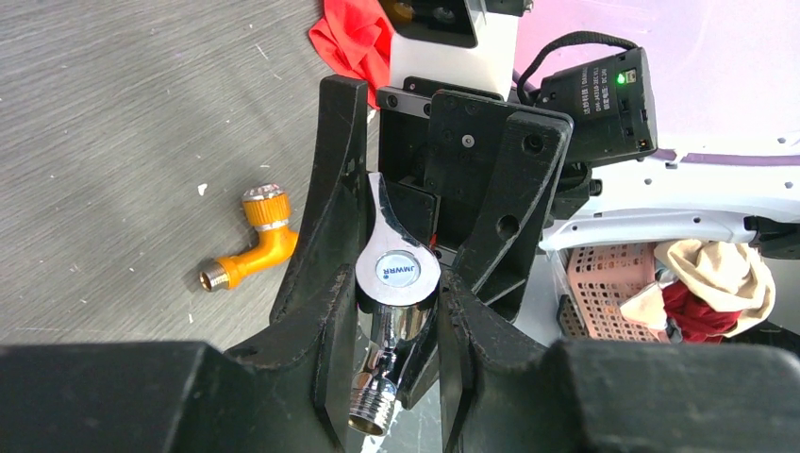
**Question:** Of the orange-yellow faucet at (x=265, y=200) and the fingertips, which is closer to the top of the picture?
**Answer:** the orange-yellow faucet at (x=265, y=200)

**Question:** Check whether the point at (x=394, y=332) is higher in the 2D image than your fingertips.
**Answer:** no

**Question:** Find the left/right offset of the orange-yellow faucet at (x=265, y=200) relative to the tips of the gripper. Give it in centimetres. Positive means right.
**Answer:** -11.1

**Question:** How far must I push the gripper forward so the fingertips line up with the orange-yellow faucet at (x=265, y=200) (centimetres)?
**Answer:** 15.8

